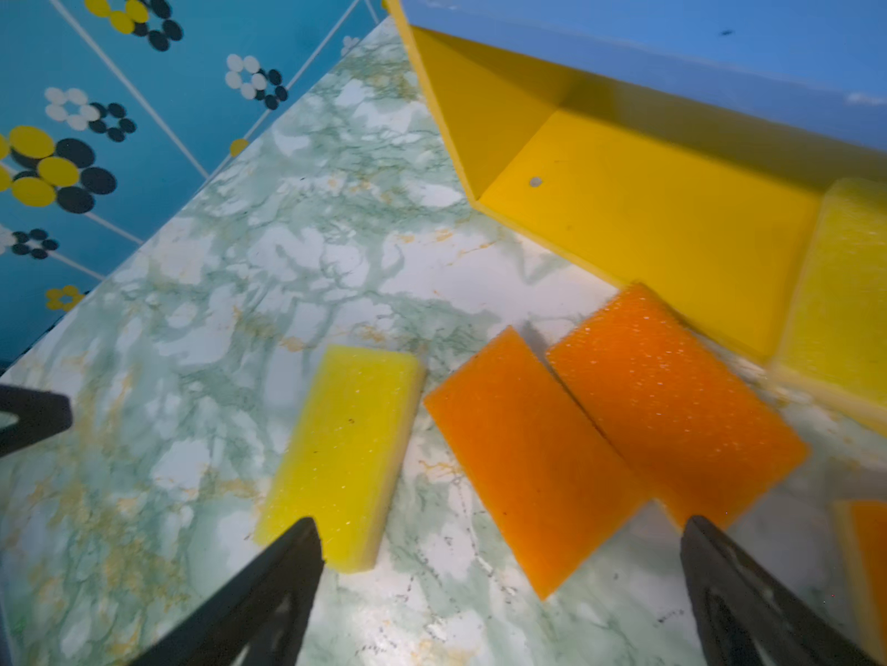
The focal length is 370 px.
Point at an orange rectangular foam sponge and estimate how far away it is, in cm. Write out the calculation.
Position in the image: (556, 487)
Endpoints: (481, 500), (585, 414)
Size in the image = √((585 - 481)² + (500 - 414)²) = 135 px
True size ≈ 6.9 cm
Distance = focal length · true size / size in the image = 370 · 6.9 / 135 = 18.9 cm
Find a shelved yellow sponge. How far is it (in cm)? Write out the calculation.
Position in the image: (339, 470)
Endpoints: (291, 439), (399, 469)
Size in the image = √((399 - 291)² + (469 - 439)²) = 112 px
True size ≈ 7.2 cm
Distance = focal length · true size / size in the image = 370 · 7.2 / 112 = 23.8 cm
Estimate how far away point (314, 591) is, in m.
0.097
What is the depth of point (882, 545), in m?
0.151
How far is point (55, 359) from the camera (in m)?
0.360
